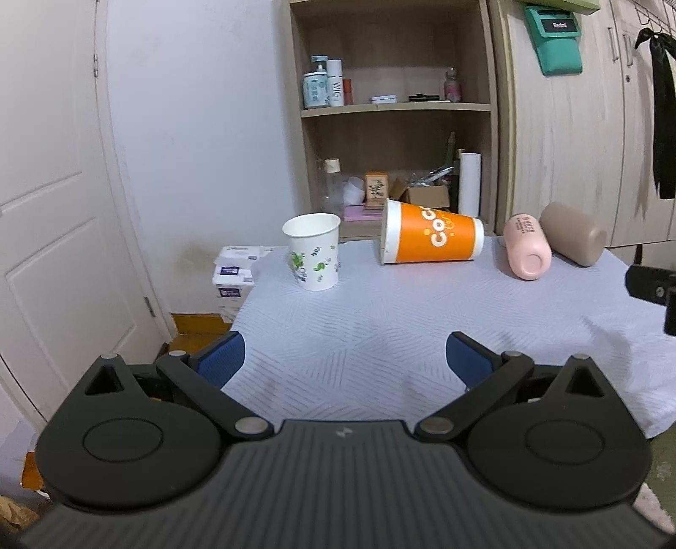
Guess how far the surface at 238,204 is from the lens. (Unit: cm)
113.9 cm.
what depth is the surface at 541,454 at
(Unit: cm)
4.3 cm.
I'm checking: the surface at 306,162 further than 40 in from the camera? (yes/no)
No.
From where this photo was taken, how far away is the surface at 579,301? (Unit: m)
0.302 m.
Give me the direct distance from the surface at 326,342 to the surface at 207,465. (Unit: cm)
25.8 cm.
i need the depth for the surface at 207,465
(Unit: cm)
4.5 cm.
